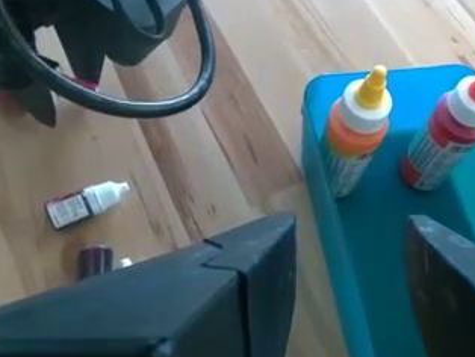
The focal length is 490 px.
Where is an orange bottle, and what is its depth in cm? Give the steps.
Pixel: (356, 130)
Endpoints: (329, 121), (383, 139)
Span in the image = √((383 - 329)² + (139 - 121)²) = 57 px
Actual span ≈ 3.2 cm
Distance from the camera = focal length · actual span / span in the image = 490 · 3.2 / 57 = 27.5 cm
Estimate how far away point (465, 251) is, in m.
0.084
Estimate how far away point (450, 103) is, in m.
0.291
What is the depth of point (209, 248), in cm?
7.9
